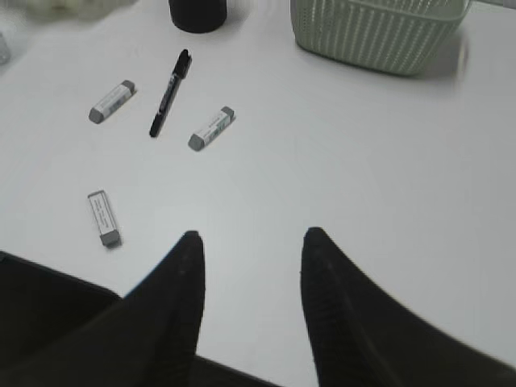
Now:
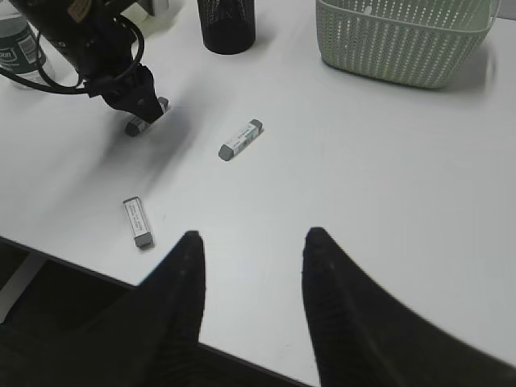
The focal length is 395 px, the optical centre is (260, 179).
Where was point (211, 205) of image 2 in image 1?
[181, 199]
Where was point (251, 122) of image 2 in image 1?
[222, 110]
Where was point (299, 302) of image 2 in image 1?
[271, 299]
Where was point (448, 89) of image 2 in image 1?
[421, 77]
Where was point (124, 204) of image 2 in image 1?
[89, 198]
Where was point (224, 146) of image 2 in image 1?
[194, 135]
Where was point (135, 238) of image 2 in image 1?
[102, 236]
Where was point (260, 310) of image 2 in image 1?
[231, 308]
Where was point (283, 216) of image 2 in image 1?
[255, 210]
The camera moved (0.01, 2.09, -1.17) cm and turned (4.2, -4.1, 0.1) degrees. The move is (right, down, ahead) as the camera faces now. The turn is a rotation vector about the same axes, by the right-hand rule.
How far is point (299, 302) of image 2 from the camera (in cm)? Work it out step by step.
Match in image 1: (271, 299)
Lens distortion: small
With the camera's turn undone = (271, 299) rotated by (-4.2, 4.1, -0.1) degrees = (300, 332)
Shift in y = 332 - 302 = 30 px
Pixels from centre = 332 - 179 = 153 px
Depth = (focal length · move down - pixels from centre · move ahead) / shift = (395 · 2.09 - 153 · (-1.17)) / 30 = (825.55 - (-179.01)) / 30 = 1004.56 / 30 = 33.5 cm
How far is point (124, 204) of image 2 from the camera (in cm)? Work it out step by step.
Match in image 1: (89, 198)
Lens distortion: small
With the camera's turn undone = (89, 198) rotated by (-4.2, 4.1, -0.1) degrees = (121, 227)
Shift in y = 227 - 204 = 23 px
Pixels from centre = 227 - 179 = 48 px
Depth = (focal length · move down - pixels from centre · move ahead) / shift = (395 · 2.09 - 48 · (-1.17)) / 23 = (825.55 - (-56.16)) / 23 = 881.71 / 23 = 38.3 cm
